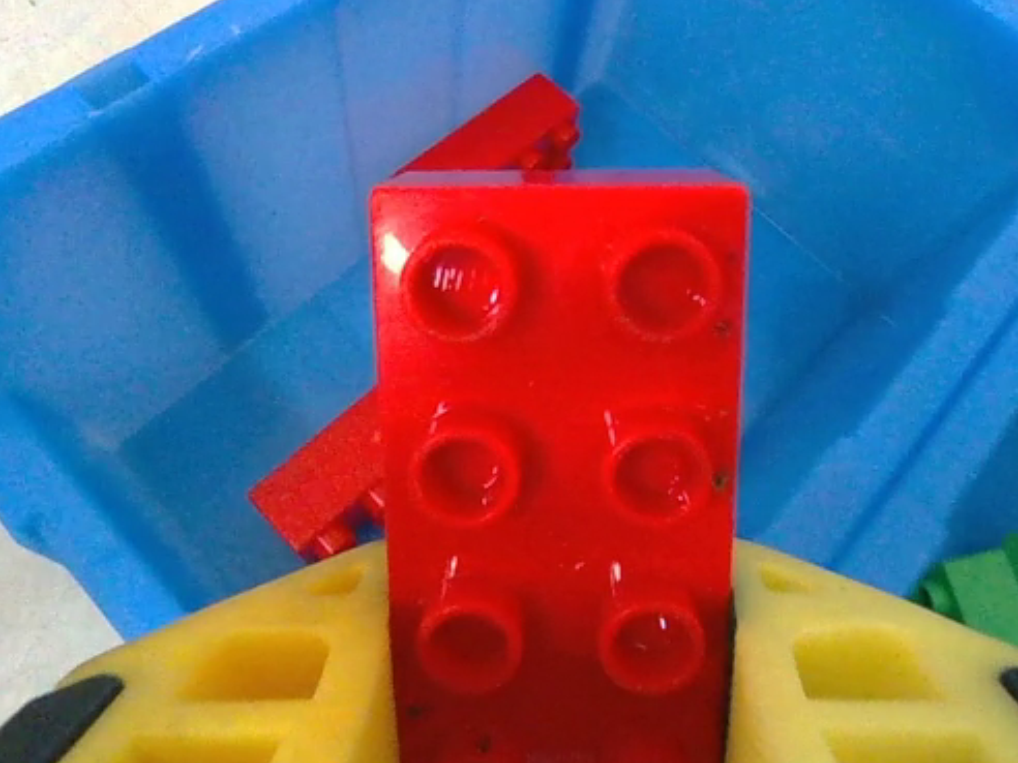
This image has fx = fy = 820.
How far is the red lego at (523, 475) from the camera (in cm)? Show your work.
Real size ≈ 3.0 cm
Edges: (387, 475), (733, 475)
Apparent size = 733 − 387 = 346 px
Depth = focal length × real size ÷ apparent size = 820 × 3.0 ÷ 346 = 7.1 cm
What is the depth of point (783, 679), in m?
0.062
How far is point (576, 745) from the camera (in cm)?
7.4
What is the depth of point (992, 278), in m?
0.155
